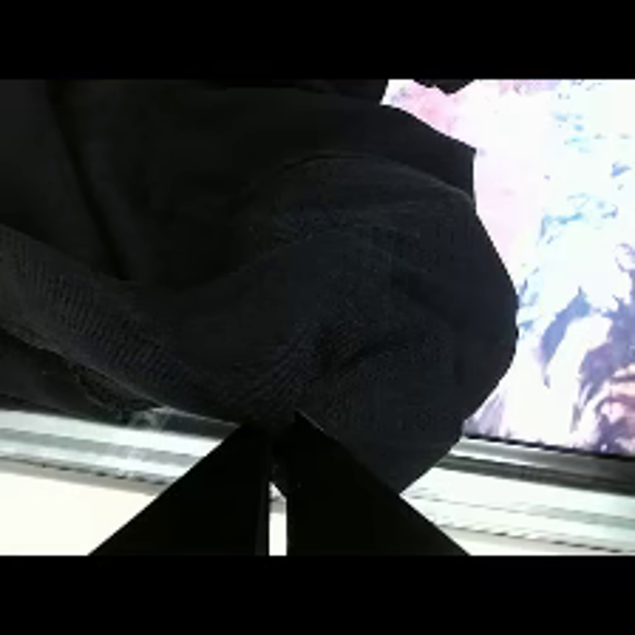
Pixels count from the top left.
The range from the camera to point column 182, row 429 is 45.2 cm.
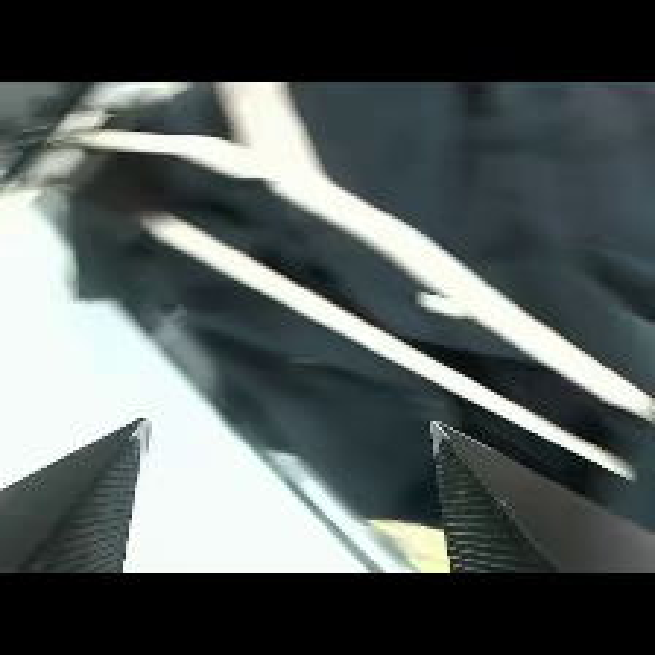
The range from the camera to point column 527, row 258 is 43.9 cm.
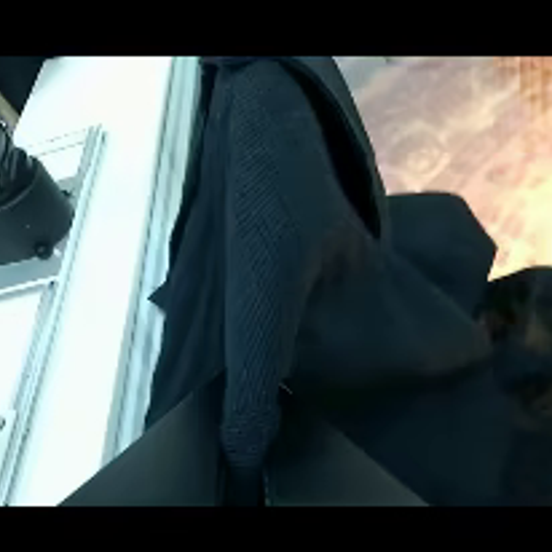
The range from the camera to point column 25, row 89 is 114.5 cm.
